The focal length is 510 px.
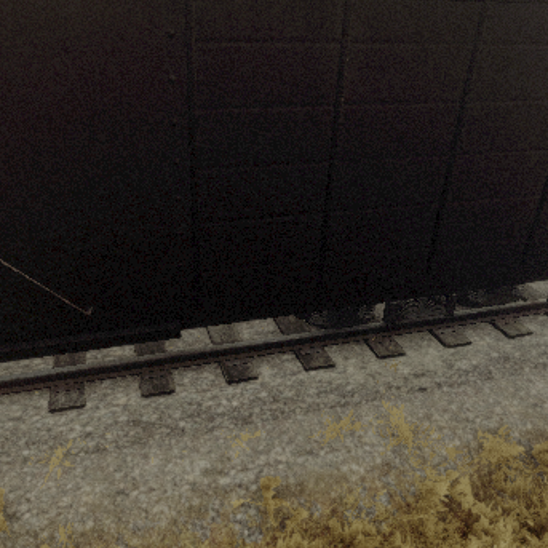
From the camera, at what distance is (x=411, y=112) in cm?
496

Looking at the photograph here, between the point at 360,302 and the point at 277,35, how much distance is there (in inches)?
115

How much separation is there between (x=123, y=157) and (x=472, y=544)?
4.72 meters

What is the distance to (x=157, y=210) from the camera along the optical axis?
14.9ft

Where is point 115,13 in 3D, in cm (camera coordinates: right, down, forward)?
(-118, -192, 377)

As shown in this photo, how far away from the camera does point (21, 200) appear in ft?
13.5

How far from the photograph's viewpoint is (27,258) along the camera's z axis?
4.35 metres

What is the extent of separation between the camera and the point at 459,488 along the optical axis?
209 inches

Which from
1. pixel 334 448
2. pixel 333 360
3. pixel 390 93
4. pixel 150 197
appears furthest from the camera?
pixel 333 360

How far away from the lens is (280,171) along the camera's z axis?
4.79 meters

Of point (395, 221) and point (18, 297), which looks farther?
point (395, 221)

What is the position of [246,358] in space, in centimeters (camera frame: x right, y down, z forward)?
(-37, 111, 663)

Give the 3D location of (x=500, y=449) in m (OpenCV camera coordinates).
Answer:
(2.45, 1.92, 5.65)

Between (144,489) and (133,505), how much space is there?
19 cm

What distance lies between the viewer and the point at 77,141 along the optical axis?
4065mm

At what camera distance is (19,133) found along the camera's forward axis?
12.8ft

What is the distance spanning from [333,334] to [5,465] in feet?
13.7

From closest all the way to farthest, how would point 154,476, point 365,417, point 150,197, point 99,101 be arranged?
point 99,101, point 150,197, point 154,476, point 365,417

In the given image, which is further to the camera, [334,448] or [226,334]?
[226,334]

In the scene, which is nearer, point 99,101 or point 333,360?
point 99,101

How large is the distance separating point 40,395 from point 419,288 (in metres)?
4.61

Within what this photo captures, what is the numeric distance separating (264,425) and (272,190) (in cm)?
273

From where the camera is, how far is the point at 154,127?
421cm
